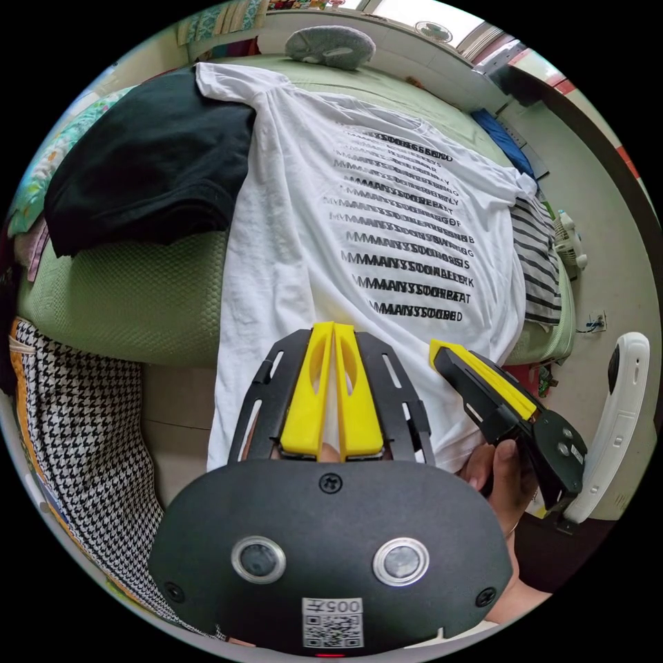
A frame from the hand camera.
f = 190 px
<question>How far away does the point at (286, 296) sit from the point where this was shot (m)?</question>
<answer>0.228 metres from the camera.</answer>
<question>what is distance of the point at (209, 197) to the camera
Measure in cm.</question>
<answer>Maybe 13.4 centimetres.</answer>
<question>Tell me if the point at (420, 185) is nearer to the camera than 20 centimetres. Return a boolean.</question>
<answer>false</answer>
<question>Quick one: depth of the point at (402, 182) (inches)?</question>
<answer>11.5 inches, roughly.</answer>
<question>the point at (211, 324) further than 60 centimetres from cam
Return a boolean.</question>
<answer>false</answer>
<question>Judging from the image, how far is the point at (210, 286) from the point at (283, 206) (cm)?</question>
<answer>I'd say 14.3 centimetres.</answer>
